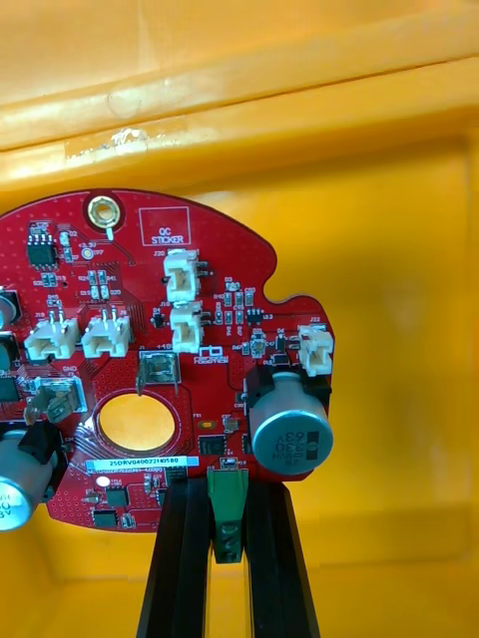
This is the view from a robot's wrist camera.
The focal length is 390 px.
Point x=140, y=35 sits 19 centimeters from the camera.
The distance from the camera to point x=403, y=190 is 20 centimeters.
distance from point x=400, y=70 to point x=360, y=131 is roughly 2 centimeters
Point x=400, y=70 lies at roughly 13 centimeters from the camera.
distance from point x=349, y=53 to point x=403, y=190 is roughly 9 centimeters
